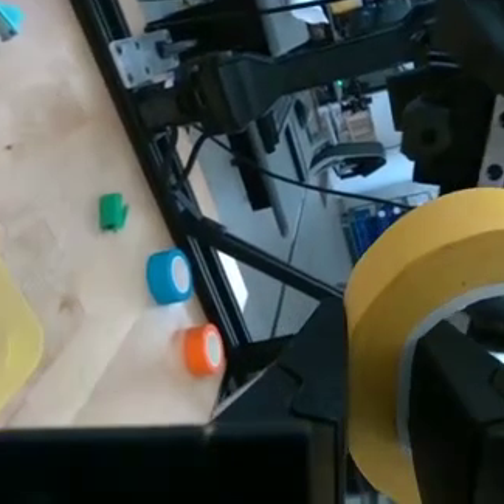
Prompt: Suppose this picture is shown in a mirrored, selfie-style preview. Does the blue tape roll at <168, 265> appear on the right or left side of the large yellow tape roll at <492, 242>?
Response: Right.

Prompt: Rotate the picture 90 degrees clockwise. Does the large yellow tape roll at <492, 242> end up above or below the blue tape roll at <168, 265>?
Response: Below.

